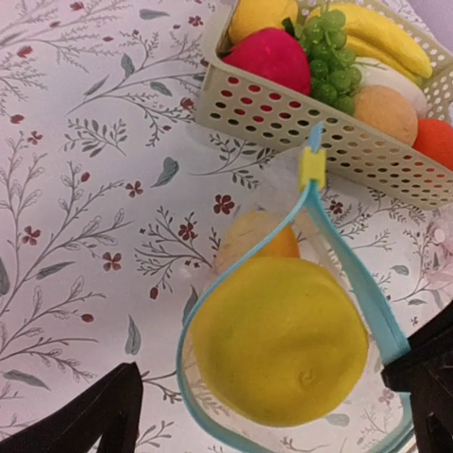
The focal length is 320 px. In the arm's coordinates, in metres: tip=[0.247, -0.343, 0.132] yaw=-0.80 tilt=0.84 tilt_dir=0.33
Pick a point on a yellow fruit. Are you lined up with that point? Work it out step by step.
Yellow fruit: at (278, 341)
Spot straight below the gripper: (260, 378)
Error right in the picture ≈ 0.005 m
Error up in the picture ≈ 0.014 m
Picture right, in the arm's axes = (cos(yaw), sin(yaw)) = (cos(-0.80), sin(-0.80)) = (0.697, -0.717)
Picture up, in the arm's axes = (-sin(yaw), cos(yaw)) = (0.717, 0.697)
Move = error right × picture right + error up × picture up = 0.005 × (0.697, -0.717) + 0.014 × (0.717, 0.697) = (0.014, 0.006) m
Goal = tip + move = (0.247, -0.343) + (0.014, 0.006) = (0.261, -0.337) m
Length of the move = √(0.014² + 0.006²) = 0.015 m
Lined up (within 0.02 m)? 0.015 < 0.02, so yes
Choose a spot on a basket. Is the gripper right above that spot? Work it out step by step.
Basket: at (354, 142)
Spot straight below the gripper: (260, 378)
Error right in the picture ≈ 0.098 m
Error up in the picture ≈ 0.150 m
Picture right, in the arm's axes = (cos(yaw), sin(yaw)) = (cos(-0.80), sin(-0.80)) = (0.697, -0.717)
Picture up, in the arm's axes = (-sin(yaw), cos(yaw)) = (0.717, 0.697)
Move = error right × picture right + error up × picture up = 0.098 × (0.697, -0.717) + 0.150 × (0.717, 0.697) = (0.176, 0.034) m
Goal = tip + move = (0.247, -0.343) + (0.176, 0.034) = (0.423, -0.309) m
Length of the move = √(0.176² + 0.034²) = 0.179 m
Lined up (within 0.02 m)? 0.179 ≥ 0.02, so no
